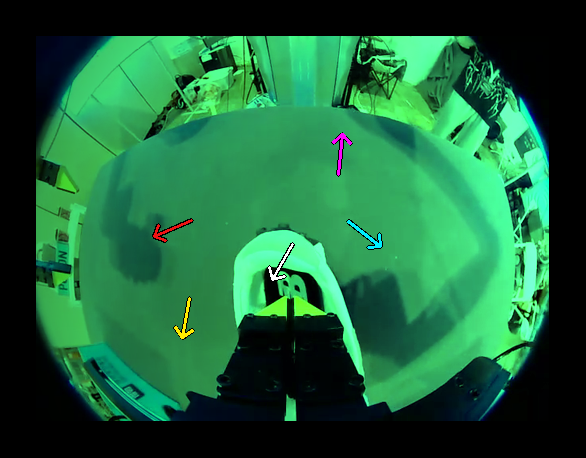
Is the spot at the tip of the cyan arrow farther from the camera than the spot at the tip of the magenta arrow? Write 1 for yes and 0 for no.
0
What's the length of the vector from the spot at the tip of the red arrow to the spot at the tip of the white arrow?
10.0 inches
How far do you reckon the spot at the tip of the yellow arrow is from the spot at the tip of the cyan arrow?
13.0 inches
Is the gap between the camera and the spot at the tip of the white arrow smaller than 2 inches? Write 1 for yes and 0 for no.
0
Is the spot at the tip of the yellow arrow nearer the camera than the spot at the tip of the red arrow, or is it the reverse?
The spot at the tip of the yellow arrow
